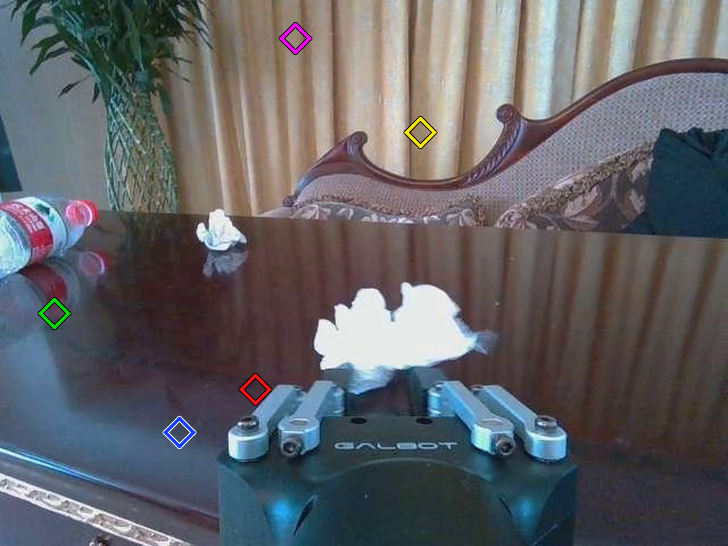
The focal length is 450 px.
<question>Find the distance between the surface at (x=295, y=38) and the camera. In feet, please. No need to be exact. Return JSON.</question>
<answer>{"value_ft": 7}</answer>
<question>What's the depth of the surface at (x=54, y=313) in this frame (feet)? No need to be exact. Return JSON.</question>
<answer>{"value_ft": 1}</answer>
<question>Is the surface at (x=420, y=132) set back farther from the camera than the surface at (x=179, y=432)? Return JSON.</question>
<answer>{"value": true}</answer>
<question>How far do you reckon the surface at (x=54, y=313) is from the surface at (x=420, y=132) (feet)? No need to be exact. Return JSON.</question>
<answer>{"value_ft": 7}</answer>
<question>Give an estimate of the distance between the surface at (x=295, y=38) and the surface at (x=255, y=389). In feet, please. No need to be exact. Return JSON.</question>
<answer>{"value_ft": 8}</answer>
